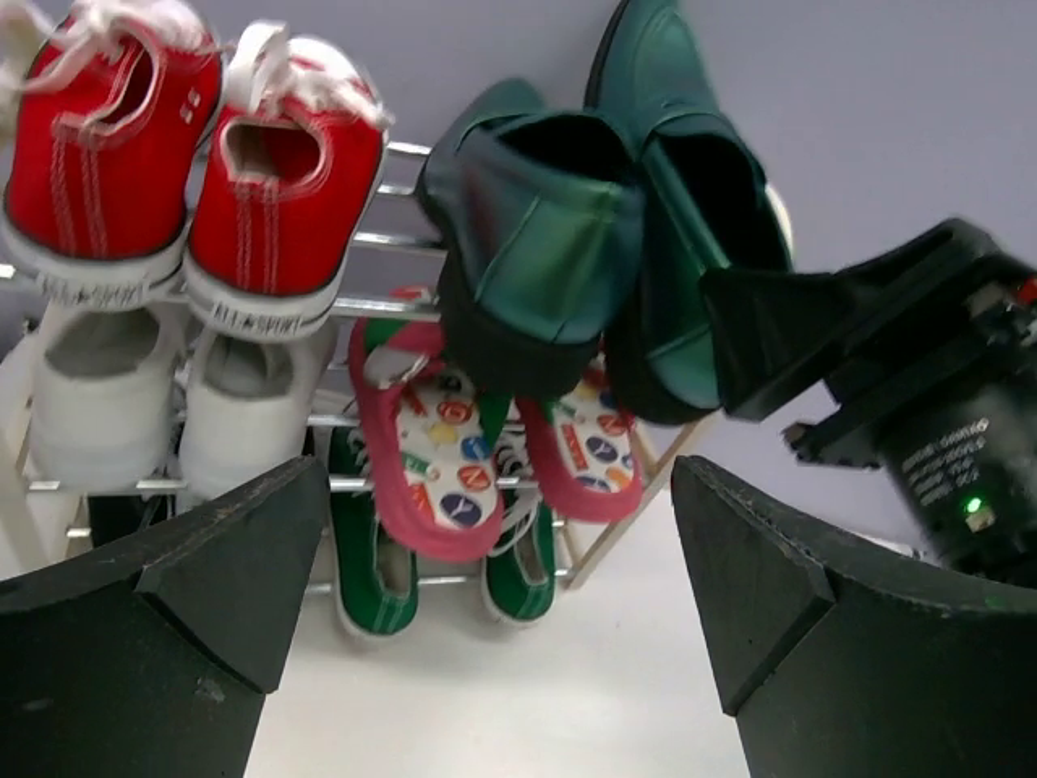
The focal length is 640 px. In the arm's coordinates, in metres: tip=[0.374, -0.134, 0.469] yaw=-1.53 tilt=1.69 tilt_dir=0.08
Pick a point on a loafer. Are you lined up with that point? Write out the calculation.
Loafer: at (530, 195)
Spot straight below the gripper: below the picture
Offset right in the picture ≈ 0.010 m
Offset up in the picture ≈ 0.151 m
Picture right, in the arm's axes = (cos(yaw), sin(yaw)) = (cos(-1.53), sin(-1.53)) = (0.041, -0.999)
Picture up, in the arm's axes = (-sin(yaw), cos(yaw)) = (0.999, 0.041)
Move = offset right · picture right + offset up · picture up = 0.010 · (0.041, -0.999) + 0.151 · (0.999, 0.041) = (0.151, -0.004) m
New position = tip + move = (0.374, -0.134) + (0.151, -0.004) = (0.525, -0.138) m
Length of the move = √(0.151² + (-0.004)²) = 0.151 m
Lined up (within 0.02 m)? 0.151 ≥ 0.02, so no
